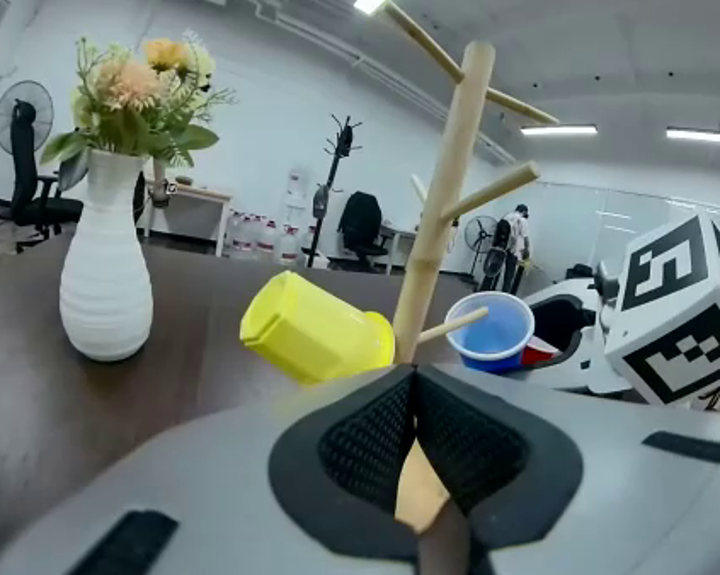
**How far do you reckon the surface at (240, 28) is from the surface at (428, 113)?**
Roughly 9.8 ft.

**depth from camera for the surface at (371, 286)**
Roughly 2.3 ft.

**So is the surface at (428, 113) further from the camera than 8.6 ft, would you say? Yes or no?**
Yes.

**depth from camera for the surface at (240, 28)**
Roughly 6.6 ft.

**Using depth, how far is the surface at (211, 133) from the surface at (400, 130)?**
Roughly 12.8 ft.

